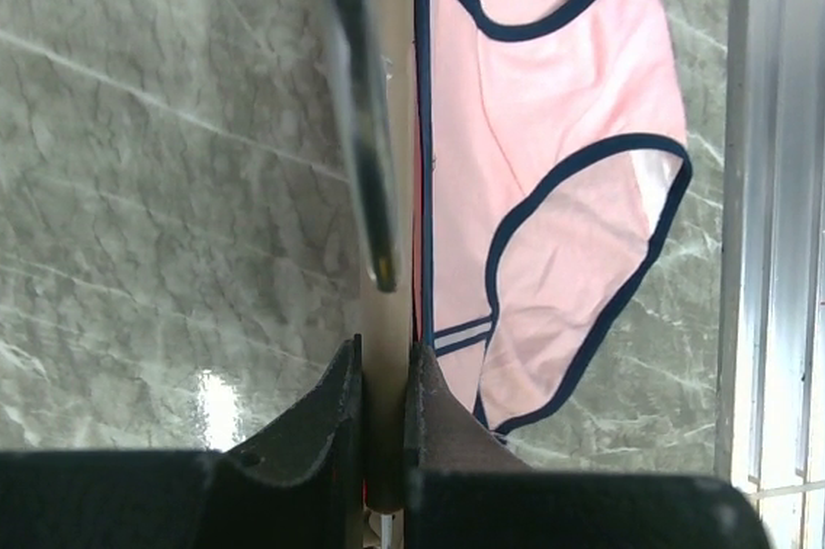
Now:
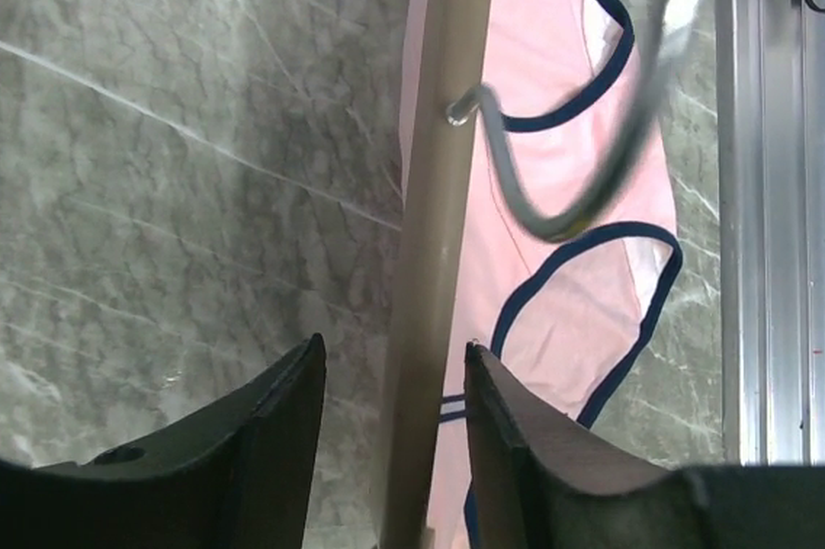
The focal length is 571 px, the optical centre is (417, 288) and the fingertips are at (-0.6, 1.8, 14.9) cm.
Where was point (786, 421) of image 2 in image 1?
[788, 371]
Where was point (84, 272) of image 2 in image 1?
[56, 247]
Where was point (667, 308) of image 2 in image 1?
[663, 259]
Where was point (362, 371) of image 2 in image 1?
[340, 335]
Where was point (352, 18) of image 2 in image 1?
out of view
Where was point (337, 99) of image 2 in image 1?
[304, 53]
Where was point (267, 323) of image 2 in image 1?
[242, 291]
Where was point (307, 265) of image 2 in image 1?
[279, 231]
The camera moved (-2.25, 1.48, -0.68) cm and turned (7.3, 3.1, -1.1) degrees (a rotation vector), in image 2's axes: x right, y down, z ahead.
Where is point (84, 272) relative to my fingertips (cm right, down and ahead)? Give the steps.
Same point in image 1: (56, 247)
Lens distortion: small
Corrected for the turn = (56, 247) rotated by (-7.3, -3.1, 1.1) degrees = (12, 312)
Disparity in x = 12 - 84 = -72 px
Pixels from centre = 12 - 417 = -405 px
Depth = (focal length * move right - pixels from centre * move ahead) / disparity = (571 * (-2.25) - (-405) * (-0.68)) / (-72) = (-1284.75 - 275.4) / (-72) = -1560.15 / (-72) = 21.7 cm
Right of the camera = (x - centre x) * depth / focal length = (84 - 417) * 21.7 / 571 = -12.7 cm
Down from the camera = (y - centre y) * depth / focal length = (272 - 288) * 21.7 / 571 = -0.6 cm
Offset = (right, down, depth) - fingertips = (-12.7, -0.6, 21.7) - (-0.6, 1.8, 14.9) = (-12.1, -2.4, 6.8) cm
Between the fingers? no
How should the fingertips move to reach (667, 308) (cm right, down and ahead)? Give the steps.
Same point in image 1: (663, 259)
Lens distortion: small
Corrected for the turn = (663, 259) rotated by (-7.3, -3.1, 1.1) degrees = (627, 336)
Disparity in x = 627 - 667 = -40 px
Pixels from centre = 627 - 417 = 210 px
Depth = (focal length * move right - pixels from centre * move ahead) / disparity = (571 * (-2.25) - 210 * (-0.68)) / (-40) = (-1284.75 - (-142.8)) / (-40) = -1141.95 / (-40) = 28.5 cm
Right of the camera = (x - centre x) * depth / focal length = (667 - 417) * 28.5 / 571 = 12.5 cm
Down from the camera = (y - centre y) * depth / focal length = (308 - 288) * 28.5 / 571 = 1.0 cm
Offset = (right, down, depth) - fingertips = (12.5, 1.0, 28.5) - (-0.6, 1.8, 14.9) = (13.1, -0.8, 13.6) cm
Between the fingers? no
